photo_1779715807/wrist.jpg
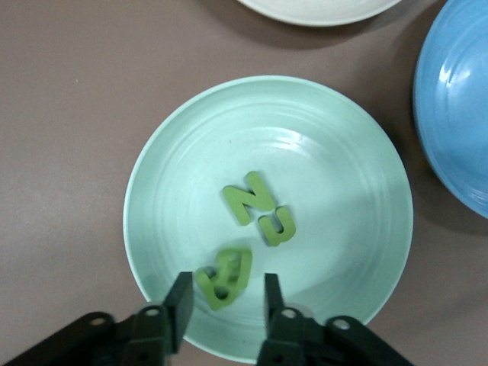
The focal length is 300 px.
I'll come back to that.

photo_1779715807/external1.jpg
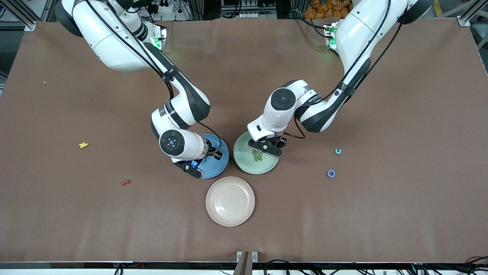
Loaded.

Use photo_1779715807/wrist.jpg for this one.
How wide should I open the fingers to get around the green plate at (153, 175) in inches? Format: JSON {"estimate_in": 7.7}
